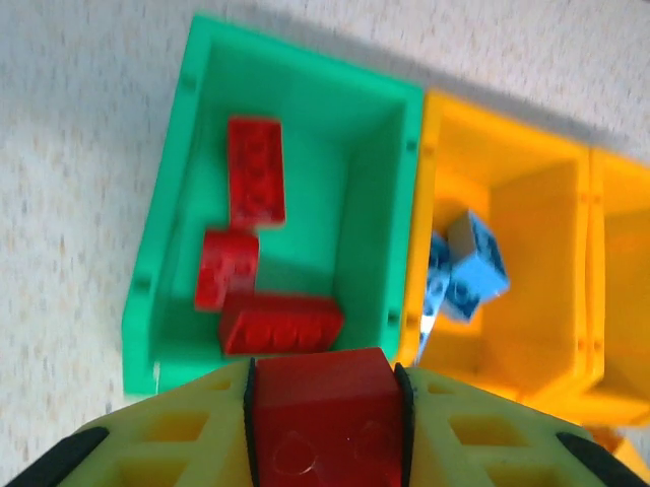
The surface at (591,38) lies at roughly 14.8 inches from the camera.
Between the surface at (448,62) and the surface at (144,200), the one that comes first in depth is the surface at (144,200).
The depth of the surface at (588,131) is 14.1 inches.
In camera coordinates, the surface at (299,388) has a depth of 3.2 inches.
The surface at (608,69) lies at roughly 14.9 inches from the camera.
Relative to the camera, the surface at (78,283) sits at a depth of 8.6 inches.
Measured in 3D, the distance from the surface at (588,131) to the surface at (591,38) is 3.8 inches.
